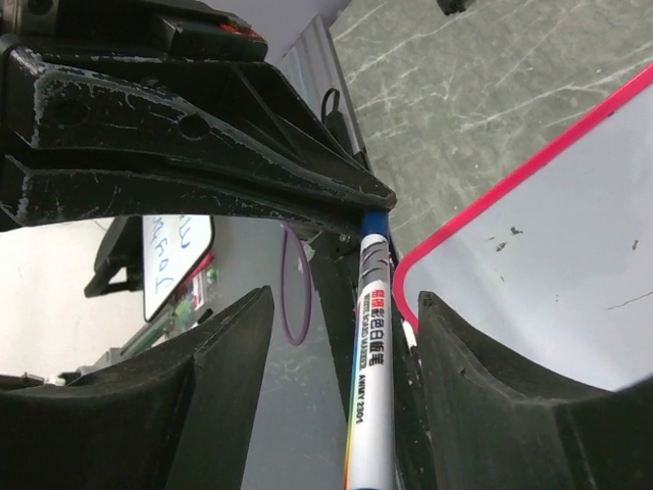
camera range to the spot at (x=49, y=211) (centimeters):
13.6
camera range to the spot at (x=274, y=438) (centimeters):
57.2
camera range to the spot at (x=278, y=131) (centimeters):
16.9
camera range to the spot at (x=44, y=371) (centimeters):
224.8
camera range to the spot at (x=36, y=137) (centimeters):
11.7
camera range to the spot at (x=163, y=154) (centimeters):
14.1
